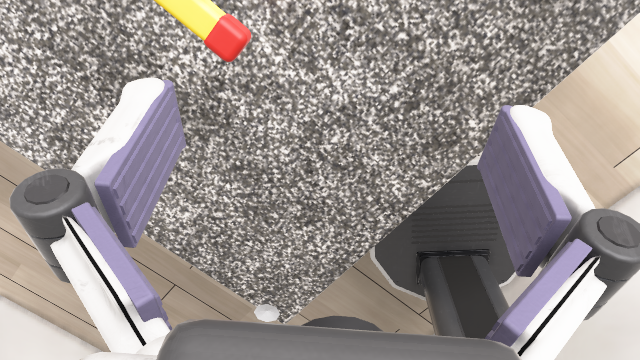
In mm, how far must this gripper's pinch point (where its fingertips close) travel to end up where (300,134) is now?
508

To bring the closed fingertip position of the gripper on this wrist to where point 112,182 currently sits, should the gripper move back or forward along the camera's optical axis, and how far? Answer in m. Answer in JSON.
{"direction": "back", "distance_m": 0.039}

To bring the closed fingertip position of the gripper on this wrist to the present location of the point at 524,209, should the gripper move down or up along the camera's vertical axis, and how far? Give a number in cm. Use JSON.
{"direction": "down", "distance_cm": 2.5}

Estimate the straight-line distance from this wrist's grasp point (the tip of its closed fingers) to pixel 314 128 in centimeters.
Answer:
50.3

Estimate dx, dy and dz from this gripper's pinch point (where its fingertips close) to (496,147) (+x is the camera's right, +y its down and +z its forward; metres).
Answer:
(0.048, 0.008, -0.008)

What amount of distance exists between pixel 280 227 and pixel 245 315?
137.2cm

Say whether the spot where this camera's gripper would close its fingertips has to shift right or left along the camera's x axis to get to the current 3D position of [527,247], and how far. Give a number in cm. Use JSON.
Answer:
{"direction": "right", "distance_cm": 4.7}

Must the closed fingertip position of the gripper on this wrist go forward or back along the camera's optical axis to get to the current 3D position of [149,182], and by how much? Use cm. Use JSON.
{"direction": "back", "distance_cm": 2.0}

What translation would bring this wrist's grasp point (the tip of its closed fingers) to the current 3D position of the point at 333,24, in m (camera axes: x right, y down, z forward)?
(0.013, -0.188, 0.433)

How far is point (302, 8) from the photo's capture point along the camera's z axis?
561mm

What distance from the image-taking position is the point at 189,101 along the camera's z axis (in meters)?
0.624

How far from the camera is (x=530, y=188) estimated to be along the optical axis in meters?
0.106

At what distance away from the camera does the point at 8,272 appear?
189.4cm

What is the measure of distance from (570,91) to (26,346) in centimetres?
239.9

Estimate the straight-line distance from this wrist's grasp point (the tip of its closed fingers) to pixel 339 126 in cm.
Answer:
50.1

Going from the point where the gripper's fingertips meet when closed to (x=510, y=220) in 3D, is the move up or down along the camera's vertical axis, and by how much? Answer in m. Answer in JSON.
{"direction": "down", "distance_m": 0.029}

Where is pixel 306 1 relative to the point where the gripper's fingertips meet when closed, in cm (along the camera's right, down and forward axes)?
(-2.2, -21.4, 42.2)

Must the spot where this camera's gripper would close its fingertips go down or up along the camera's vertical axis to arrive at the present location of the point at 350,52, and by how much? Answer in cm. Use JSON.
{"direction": "up", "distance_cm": 15.5}

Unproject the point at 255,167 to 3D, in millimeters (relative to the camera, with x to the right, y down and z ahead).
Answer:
(-100, -19, 667)

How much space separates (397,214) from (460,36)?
0.927ft
